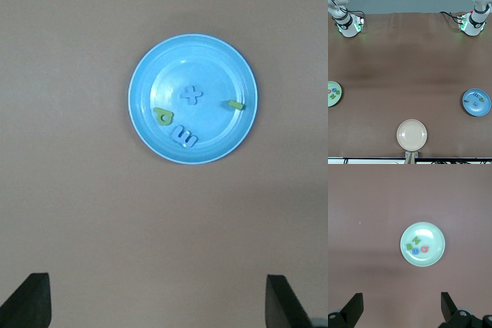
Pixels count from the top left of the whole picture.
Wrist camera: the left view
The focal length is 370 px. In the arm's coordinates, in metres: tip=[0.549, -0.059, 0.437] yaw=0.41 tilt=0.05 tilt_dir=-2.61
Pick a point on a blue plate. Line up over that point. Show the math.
Blue plate: pixel (193, 98)
Going straight down, the gripper lands at: (187, 169)
Offset right in the picture ≈ 0.011 m
Offset up in the picture ≈ 0.114 m
Picture right, in the arm's axes = (cos(yaw), sin(yaw)) = (cos(0.41), sin(0.41)) = (0.917, 0.399)
Picture up, in the arm's axes = (-sin(yaw), cos(yaw)) = (-0.399, 0.917)
Move = offset right × picture right + offset up × picture up = 0.011 × (0.917, 0.399) + 0.114 × (-0.399, 0.917) = (-0.035, 0.109) m
Target = tip + move = (0.549, -0.059) + (-0.035, 0.109) = (0.514, 0.050) m
Distance to move = √((-0.035)² + 0.109²) = 0.114 m
Lined up before moving (within 0.02 m)? 0.114 ≥ 0.02, so no
